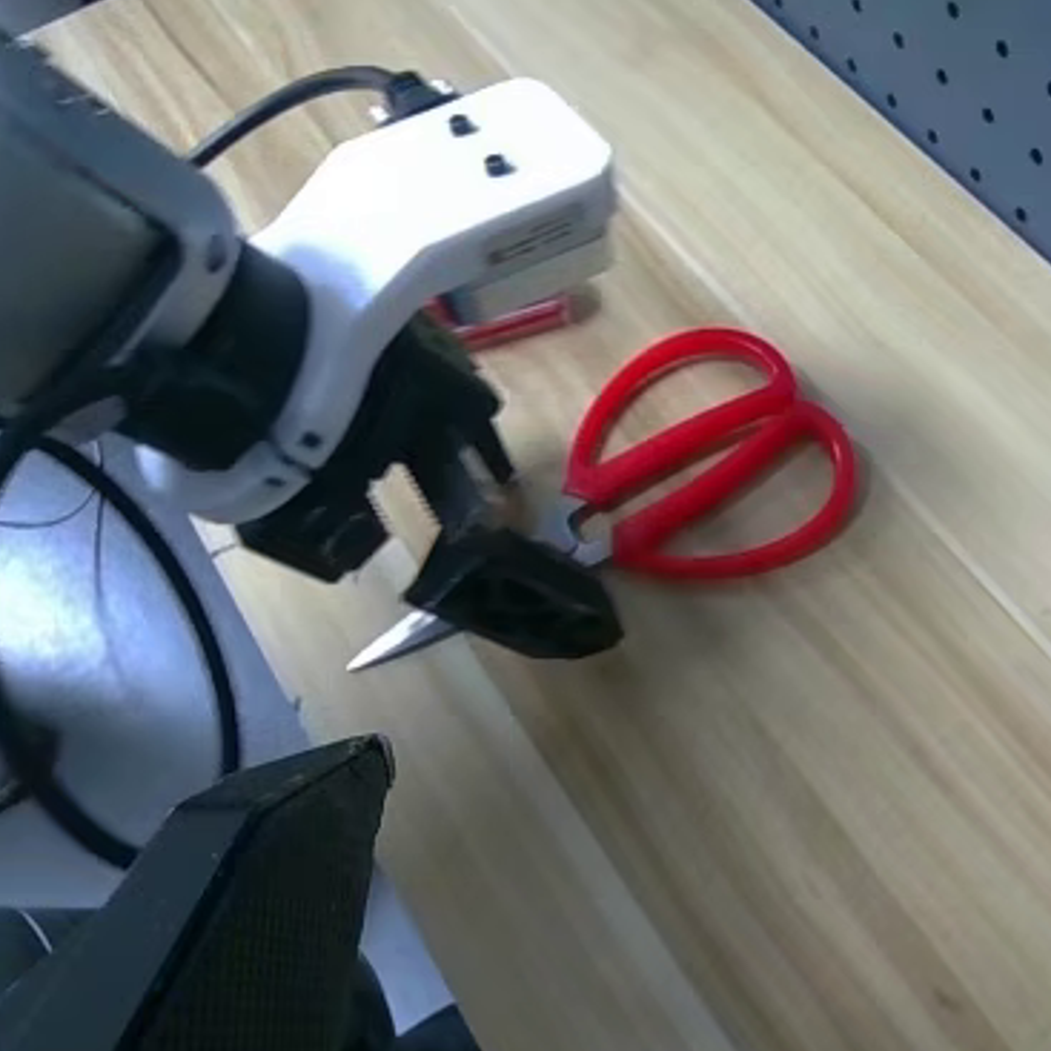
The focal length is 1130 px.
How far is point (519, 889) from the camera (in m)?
0.303
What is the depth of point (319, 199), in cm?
23.9
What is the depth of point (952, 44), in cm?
37.1
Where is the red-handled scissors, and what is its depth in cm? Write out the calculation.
Position in the image: (766, 419)
Opposite edges: (585, 417), (847, 520)
Size in pixels = √((847 - 585)² + (520 - 417)²) = 282 px
Actual size ≈ 9.2 cm
Distance = focal length × actual size / size in pixels = 1130 × 9.2 / 282 = 36.9 cm
